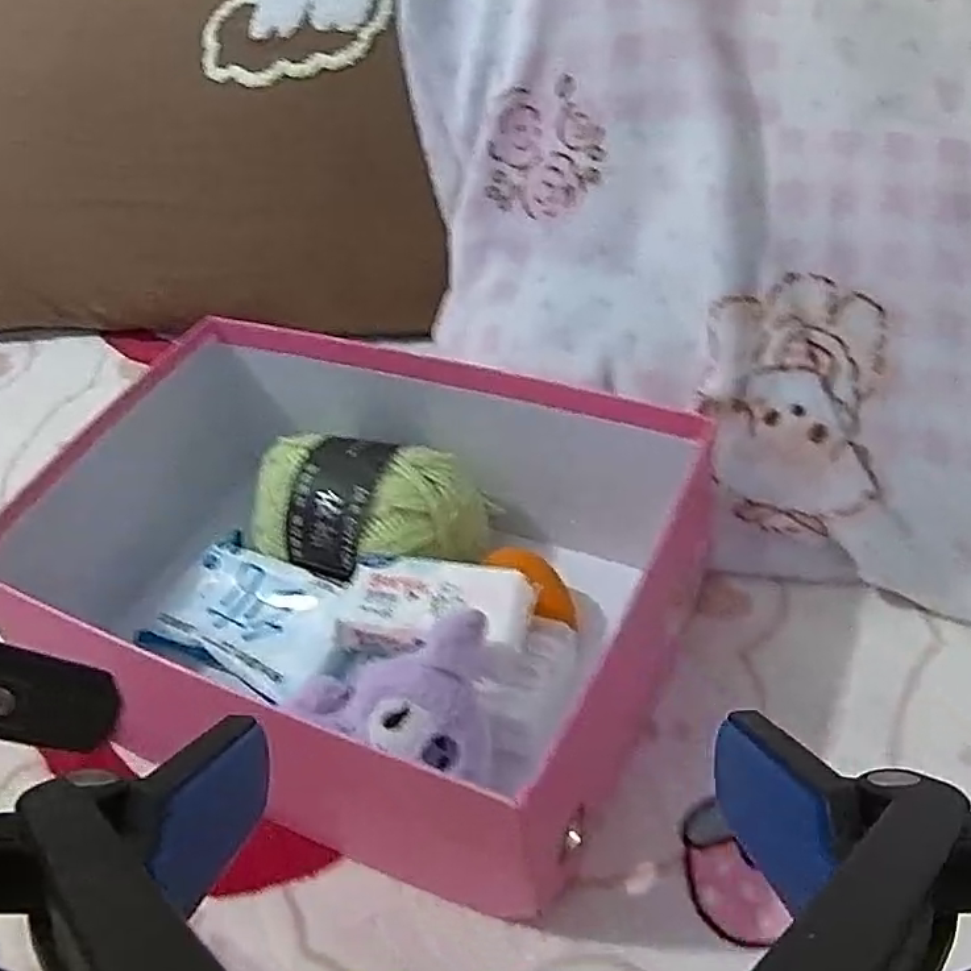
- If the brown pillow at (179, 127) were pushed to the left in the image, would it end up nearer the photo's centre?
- no
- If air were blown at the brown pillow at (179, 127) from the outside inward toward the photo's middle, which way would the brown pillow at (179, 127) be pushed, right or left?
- right
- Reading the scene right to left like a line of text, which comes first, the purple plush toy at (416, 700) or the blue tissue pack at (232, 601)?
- the purple plush toy
